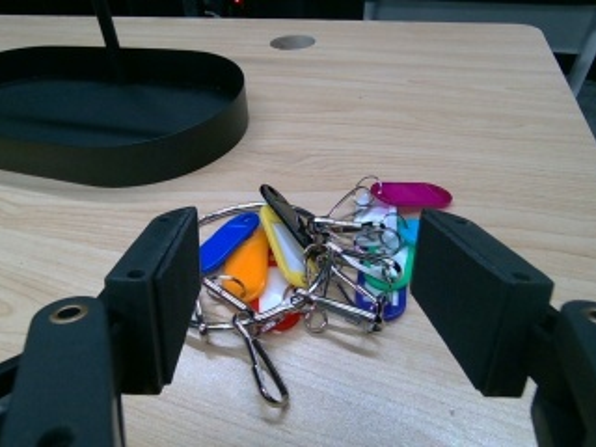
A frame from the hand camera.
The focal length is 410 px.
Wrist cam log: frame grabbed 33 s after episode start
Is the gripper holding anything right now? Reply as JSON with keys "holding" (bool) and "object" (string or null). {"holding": false, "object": null}
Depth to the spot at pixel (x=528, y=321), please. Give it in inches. 2.9 inches.
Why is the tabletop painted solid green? It isn't green; the tabletop is a light wood-grain colour.
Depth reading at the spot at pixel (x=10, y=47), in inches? 18.7 inches.
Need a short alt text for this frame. Gripper over colourful key tags on a table
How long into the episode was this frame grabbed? 33 s
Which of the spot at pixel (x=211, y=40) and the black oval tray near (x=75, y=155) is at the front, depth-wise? The black oval tray near (x=75, y=155).
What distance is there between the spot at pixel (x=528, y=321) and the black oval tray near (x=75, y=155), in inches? 9.6 inches.
